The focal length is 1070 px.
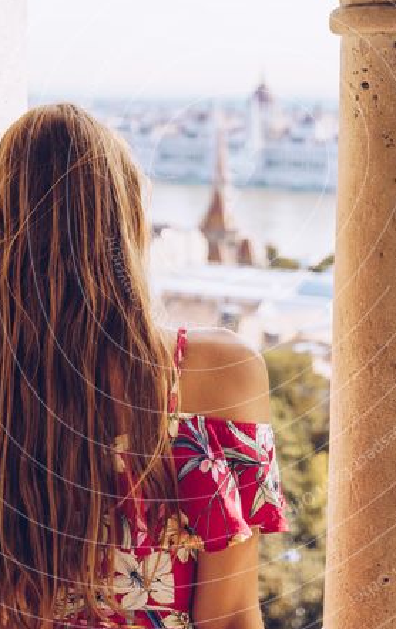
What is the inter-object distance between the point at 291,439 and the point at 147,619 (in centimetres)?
1654

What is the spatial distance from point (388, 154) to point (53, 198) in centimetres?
154

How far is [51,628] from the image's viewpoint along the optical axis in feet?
9.06

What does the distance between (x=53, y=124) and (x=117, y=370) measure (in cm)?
63

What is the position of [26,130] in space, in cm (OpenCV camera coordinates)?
(-43, -46, 265)

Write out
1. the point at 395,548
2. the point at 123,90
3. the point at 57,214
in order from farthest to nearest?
1. the point at 395,548
2. the point at 123,90
3. the point at 57,214

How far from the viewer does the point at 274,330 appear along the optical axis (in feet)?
46.1

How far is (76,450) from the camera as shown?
2603 mm

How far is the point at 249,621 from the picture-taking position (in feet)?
9.02

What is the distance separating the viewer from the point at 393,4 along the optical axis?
3595 mm

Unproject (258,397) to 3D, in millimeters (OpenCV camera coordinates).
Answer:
(144, 196, 2553)

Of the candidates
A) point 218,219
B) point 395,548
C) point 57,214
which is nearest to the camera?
point 57,214

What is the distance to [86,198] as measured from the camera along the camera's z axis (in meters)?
2.62

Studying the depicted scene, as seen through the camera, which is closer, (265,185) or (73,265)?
(73,265)

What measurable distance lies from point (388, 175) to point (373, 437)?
954 millimetres

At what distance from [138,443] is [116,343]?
24 centimetres

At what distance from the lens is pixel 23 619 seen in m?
2.74

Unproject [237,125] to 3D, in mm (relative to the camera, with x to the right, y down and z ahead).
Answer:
(160, -774, 4332)

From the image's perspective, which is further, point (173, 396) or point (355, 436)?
point (355, 436)

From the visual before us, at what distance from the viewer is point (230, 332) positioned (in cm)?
254

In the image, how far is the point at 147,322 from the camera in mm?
2604

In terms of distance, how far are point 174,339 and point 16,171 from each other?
581 mm
